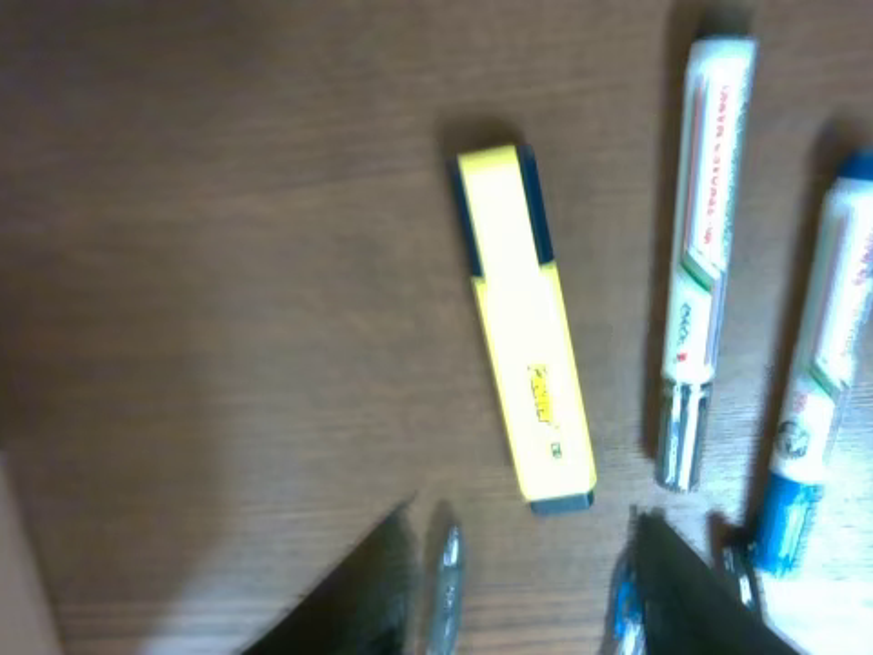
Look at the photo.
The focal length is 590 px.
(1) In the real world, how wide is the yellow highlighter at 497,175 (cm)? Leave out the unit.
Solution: 2.4
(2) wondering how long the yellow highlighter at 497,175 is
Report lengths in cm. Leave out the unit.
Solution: 11.5
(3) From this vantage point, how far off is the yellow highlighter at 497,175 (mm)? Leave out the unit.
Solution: 160
